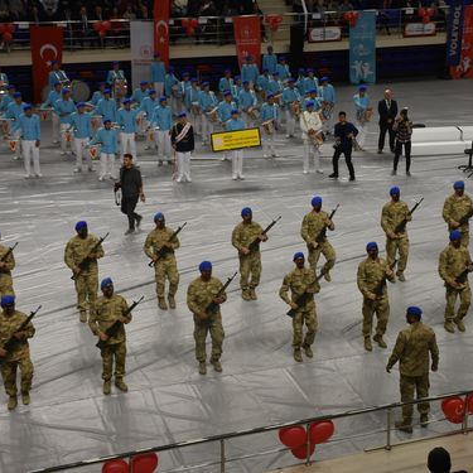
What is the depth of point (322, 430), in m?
11.76
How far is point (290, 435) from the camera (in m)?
11.67
